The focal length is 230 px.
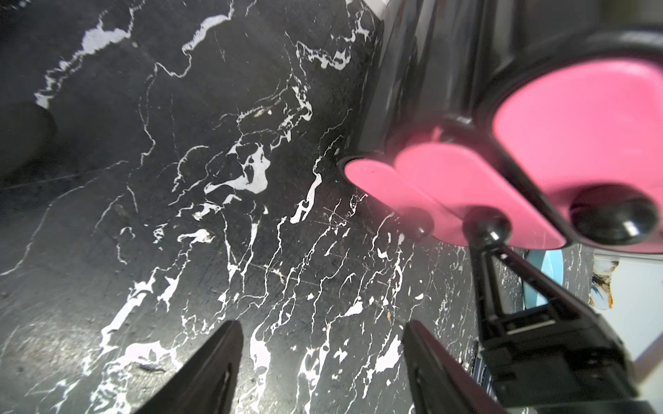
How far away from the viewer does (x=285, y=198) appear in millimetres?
208

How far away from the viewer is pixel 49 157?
5.44 inches

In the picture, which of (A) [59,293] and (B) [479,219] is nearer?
(A) [59,293]

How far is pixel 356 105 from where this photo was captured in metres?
0.253

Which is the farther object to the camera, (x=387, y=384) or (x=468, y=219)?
(x=387, y=384)

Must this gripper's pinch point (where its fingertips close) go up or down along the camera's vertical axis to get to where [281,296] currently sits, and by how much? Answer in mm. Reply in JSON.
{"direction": "down", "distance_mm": 26}

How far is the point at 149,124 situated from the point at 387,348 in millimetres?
297

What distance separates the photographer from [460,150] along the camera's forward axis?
5.36 inches

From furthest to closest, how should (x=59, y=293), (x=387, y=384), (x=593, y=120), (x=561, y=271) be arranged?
(x=561, y=271) > (x=387, y=384) > (x=59, y=293) > (x=593, y=120)

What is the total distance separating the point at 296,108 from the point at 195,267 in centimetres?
15.2

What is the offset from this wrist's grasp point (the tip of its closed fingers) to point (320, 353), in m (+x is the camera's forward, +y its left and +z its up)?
(0.123, 0.004, -0.082)

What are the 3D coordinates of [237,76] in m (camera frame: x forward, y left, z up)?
(0.194, 0.072, 0.099)

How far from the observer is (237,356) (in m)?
0.097

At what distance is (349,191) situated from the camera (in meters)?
0.244

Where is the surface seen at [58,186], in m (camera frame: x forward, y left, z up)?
(0.139, 0.160, 0.009)

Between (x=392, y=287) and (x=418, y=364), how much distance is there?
0.192 metres

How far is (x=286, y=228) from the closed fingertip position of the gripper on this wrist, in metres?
0.121

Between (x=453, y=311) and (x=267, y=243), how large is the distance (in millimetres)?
278

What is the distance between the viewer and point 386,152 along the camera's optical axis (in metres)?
0.171

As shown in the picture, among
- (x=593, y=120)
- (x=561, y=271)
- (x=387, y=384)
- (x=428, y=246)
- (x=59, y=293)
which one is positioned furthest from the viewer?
(x=561, y=271)

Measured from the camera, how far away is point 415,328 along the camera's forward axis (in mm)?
88

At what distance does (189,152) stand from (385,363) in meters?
0.275

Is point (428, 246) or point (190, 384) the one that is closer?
point (190, 384)

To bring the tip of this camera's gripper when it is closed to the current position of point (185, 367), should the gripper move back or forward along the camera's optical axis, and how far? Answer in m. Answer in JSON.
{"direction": "back", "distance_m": 0.030}

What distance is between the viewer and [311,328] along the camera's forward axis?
0.215m

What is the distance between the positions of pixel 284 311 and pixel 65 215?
160mm

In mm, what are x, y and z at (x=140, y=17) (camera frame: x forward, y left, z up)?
(163, 129, 122)
